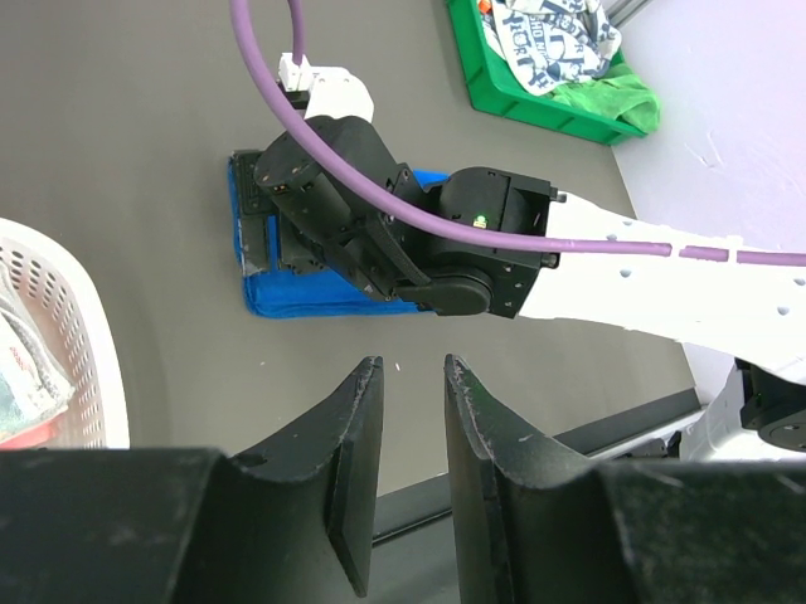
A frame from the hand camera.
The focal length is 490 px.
- the blue cloth @ <275, 295> depth along approach from the fingertips: 22 centimeters.
- sideways offset of the blue cloth @ <275, 295> from fingertips: Left: 13 centimeters.
